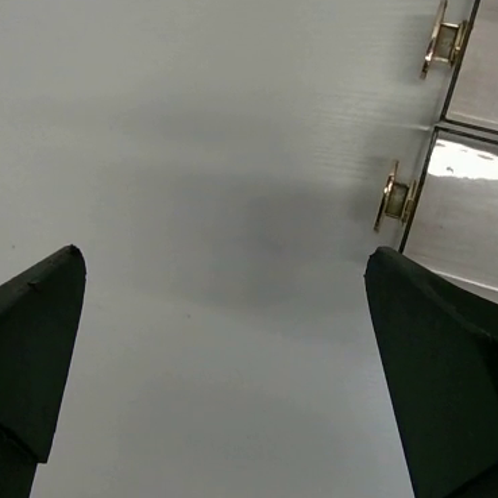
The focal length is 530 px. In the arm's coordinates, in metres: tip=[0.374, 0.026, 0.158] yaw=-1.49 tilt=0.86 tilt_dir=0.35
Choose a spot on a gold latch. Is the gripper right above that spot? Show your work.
Gold latch: pixel (446, 46)
Spot straight below the gripper: (314, 207)
Error right in the picture ≈ 0.070 m
Error up in the picture ≈ 0.083 m
Picture right, in the arm's axes = (cos(yaw), sin(yaw)) = (cos(-1.49), sin(-1.49)) = (0.081, -0.997)
Picture up, in the arm's axes = (-sin(yaw), cos(yaw)) = (0.997, 0.081)
Move = error right × picture right + error up × picture up = 0.070 × (0.081, -0.997) + 0.083 × (0.997, 0.081) = (0.088, -0.063) m
Target = tip + move = (0.374, 0.026) + (0.088, -0.063) = (0.462, -0.037) m
Length of the move = √(0.088² + (-0.063)²) = 0.108 m
Lined up (within 0.02 m)? 0.108 ≥ 0.02, so no
